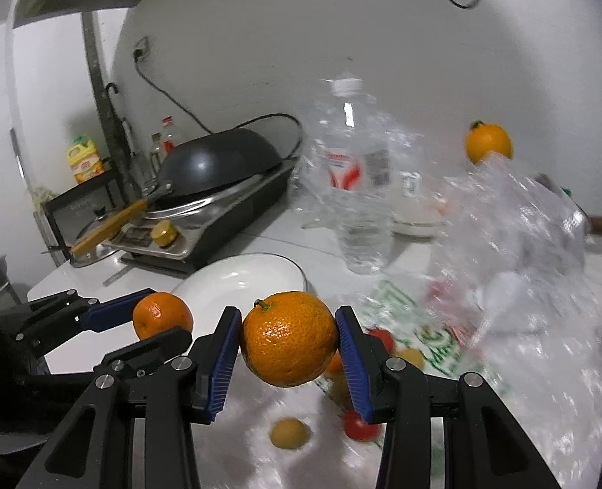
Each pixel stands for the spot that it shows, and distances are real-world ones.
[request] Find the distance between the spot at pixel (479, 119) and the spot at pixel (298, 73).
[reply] 42.6 cm.
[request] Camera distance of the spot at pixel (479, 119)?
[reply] 42.4 cm.
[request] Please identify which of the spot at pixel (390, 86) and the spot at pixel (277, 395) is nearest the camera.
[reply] The spot at pixel (277, 395).
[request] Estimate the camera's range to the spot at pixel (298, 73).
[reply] 54.9 cm.
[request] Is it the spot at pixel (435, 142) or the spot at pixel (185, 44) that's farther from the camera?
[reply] The spot at pixel (185, 44).
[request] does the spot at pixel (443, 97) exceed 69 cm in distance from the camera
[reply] No.
